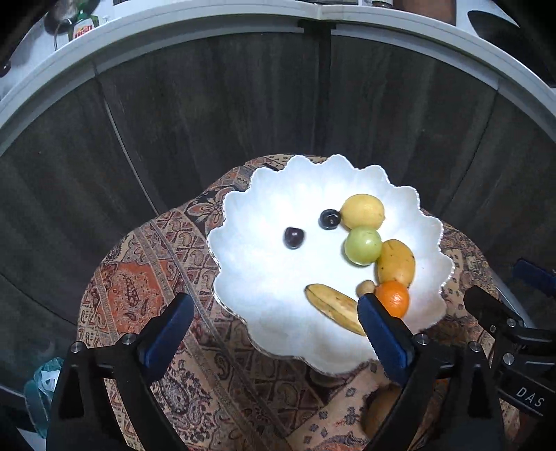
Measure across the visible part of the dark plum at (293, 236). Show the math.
Physical size ≈ 2.7 cm
Edges: (292, 249), (295, 227)
Size in the image = √((295 - 292)² + (249 - 227)²) = 22 px
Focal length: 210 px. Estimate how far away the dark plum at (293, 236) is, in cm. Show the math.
Depth = focal length · physical size / size in the image = 210 · 2.7 / 22 = 25.8 cm
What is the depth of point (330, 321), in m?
0.214
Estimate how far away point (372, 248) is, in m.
0.232
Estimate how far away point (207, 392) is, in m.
0.174
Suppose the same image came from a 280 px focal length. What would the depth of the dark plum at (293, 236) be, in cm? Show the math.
Depth = focal length · physical size / size in the image = 280 · 2.7 / 22 = 34.4 cm
